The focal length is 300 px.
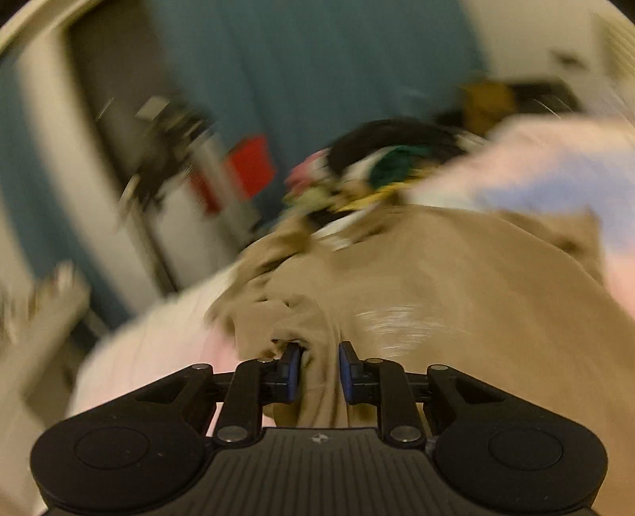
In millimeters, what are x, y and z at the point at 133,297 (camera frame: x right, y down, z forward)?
(-1209, 146, 1612)

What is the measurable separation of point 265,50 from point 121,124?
994mm

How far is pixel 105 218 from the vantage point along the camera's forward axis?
141.7cm

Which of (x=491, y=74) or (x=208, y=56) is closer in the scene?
(x=208, y=56)

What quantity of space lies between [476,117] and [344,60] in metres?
0.824

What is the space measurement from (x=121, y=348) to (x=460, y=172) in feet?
2.491

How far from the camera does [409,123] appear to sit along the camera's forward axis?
1157 mm

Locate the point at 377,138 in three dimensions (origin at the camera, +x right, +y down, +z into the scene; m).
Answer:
(0.232, -0.573, 1.144)

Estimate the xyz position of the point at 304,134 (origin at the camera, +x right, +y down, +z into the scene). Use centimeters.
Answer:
(-9.6, -75.1, 147.2)

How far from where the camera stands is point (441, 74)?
56.92 inches

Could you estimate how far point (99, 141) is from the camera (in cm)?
131.3

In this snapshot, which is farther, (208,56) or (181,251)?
(181,251)

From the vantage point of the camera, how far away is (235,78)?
1248mm

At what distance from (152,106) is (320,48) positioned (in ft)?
3.260

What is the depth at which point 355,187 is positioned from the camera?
116.9cm

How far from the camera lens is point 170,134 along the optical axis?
795 mm

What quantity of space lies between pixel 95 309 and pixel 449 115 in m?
2.535

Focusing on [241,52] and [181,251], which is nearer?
[241,52]

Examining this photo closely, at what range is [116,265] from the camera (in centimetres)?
152.5

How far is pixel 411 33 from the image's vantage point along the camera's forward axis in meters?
1.302

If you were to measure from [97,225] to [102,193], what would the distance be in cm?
19.9
